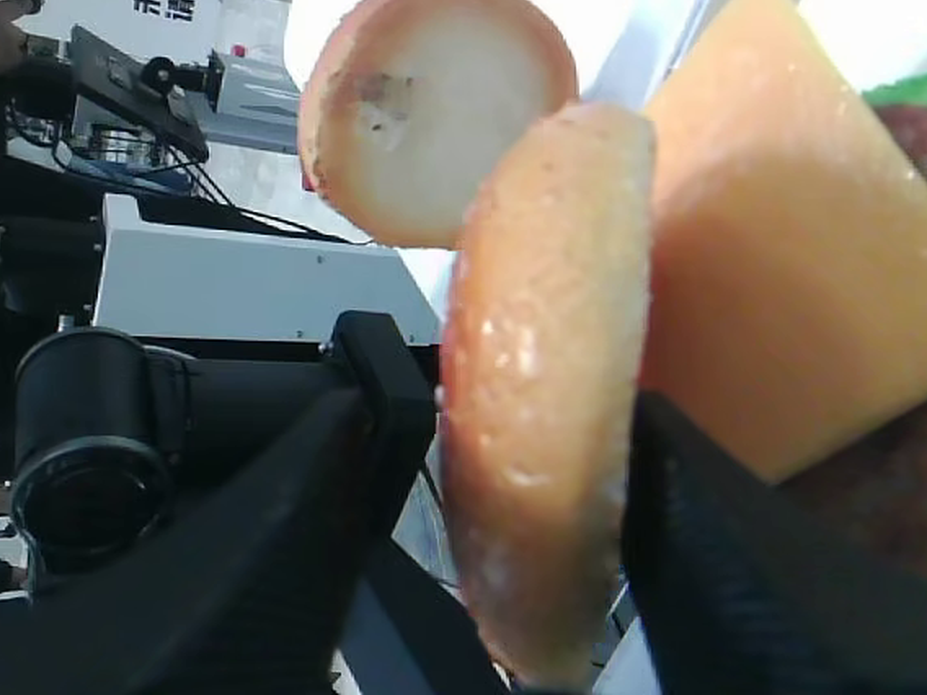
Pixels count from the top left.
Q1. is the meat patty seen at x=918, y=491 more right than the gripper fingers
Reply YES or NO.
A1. YES

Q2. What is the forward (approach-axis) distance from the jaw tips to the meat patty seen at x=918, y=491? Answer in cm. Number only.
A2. 0.7

